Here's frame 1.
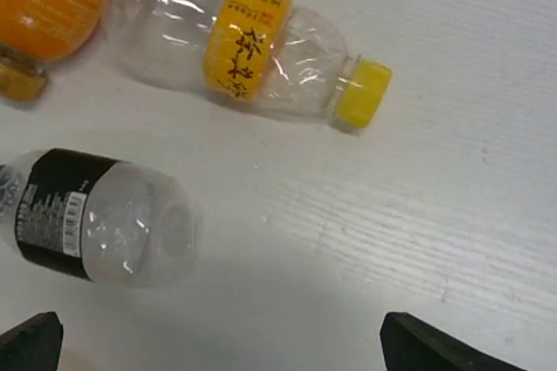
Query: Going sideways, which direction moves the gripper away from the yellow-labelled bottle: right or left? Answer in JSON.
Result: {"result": "right"}
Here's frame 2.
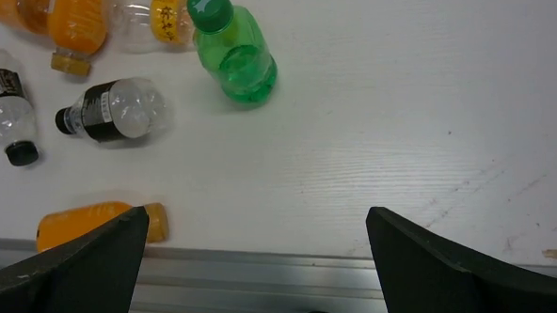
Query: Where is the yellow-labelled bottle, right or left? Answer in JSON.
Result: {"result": "left"}
